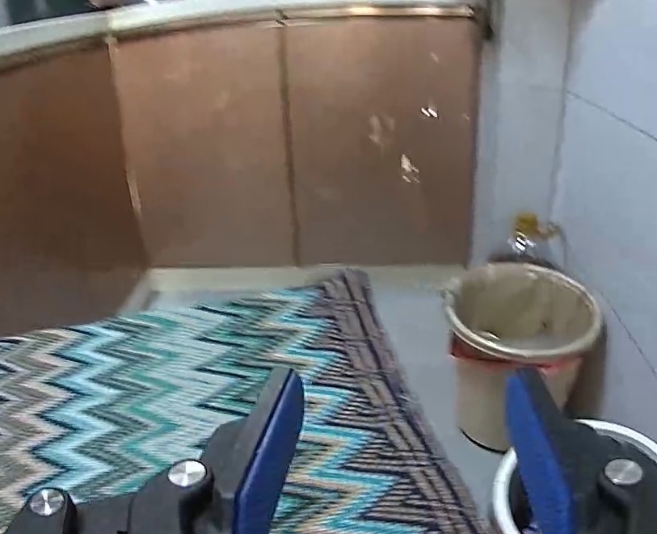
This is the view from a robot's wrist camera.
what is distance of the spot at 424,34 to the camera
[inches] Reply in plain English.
The distance between the lens and the spot at 424,34 is 39.3 in.
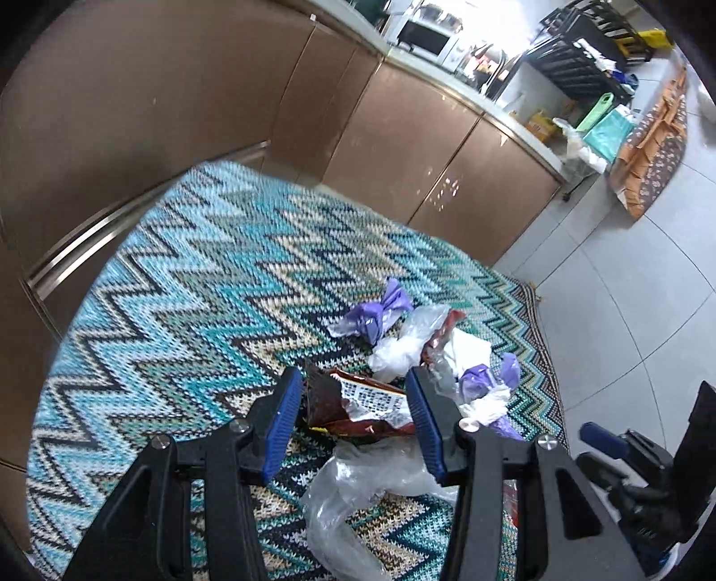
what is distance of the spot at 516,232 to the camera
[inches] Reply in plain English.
The distance between the lens and the spot at 516,232 is 41.1 in.
